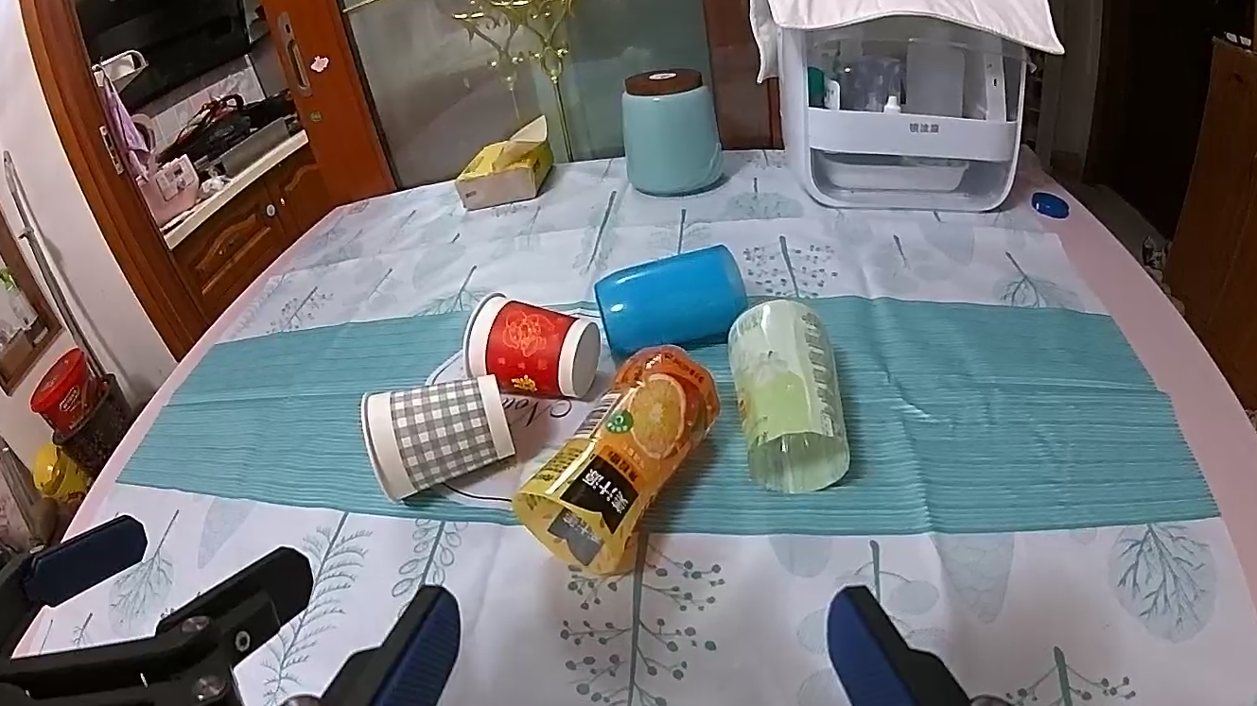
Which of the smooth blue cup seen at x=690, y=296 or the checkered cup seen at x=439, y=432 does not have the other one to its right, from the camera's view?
The smooth blue cup.
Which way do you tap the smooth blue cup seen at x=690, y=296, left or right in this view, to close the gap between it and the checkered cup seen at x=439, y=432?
Left.
